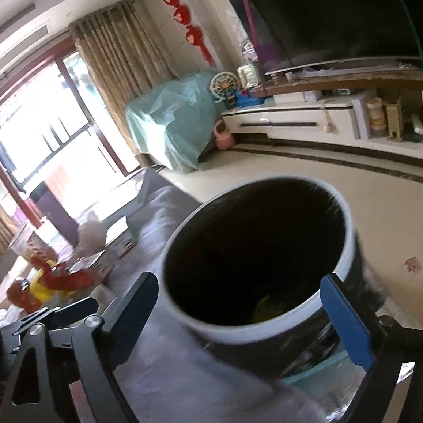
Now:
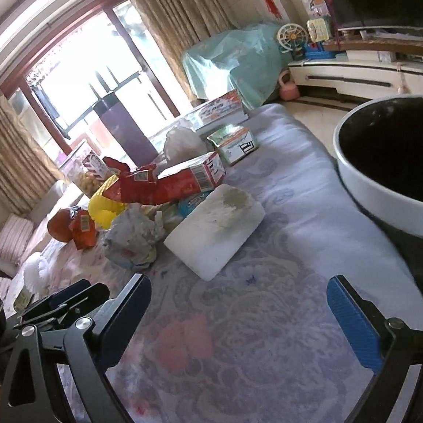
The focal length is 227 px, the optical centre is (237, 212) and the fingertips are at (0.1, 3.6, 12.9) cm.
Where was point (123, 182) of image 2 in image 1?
[47, 276]
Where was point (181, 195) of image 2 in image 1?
[84, 285]
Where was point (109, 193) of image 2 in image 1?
[40, 281]
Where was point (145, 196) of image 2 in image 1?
[62, 286]
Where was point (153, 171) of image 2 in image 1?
[64, 268]
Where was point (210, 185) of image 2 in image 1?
[99, 280]
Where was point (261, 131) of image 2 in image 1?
[145, 223]
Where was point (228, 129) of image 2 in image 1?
[121, 223]
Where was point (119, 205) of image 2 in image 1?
[47, 291]
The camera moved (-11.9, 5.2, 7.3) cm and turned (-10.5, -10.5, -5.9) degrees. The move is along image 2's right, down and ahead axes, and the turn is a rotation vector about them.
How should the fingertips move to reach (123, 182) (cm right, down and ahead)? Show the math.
Same point in image 1: (47, 276)
Lens distortion: too large to triangulate
Depth by eye ≈ 22.5 cm
Right of the camera ≈ -12.6 cm
Down from the camera ≈ -3.4 cm
Offset = (right, down, depth) − fingertips = (-12.6, -3.4, 22.5) − (0.1, 3.6, 12.9) = (-12.7, -7.0, 9.6) cm
If I closed now, would that point be between the fingertips? no
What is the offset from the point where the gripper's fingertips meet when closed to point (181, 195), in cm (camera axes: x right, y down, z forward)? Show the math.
Same point in image 1: (84, 285)
Lens distortion: too large to triangulate
Depth by eye ≈ 24.2 cm
Right of the camera ≈ -6.2 cm
Down from the camera ≈ -1.9 cm
Offset = (right, down, depth) − fingertips = (-6.2, -1.9, 24.2) − (0.1, 3.6, 12.9) = (-6.3, -5.5, 11.3) cm
If I closed now, would that point be between the fingertips? no
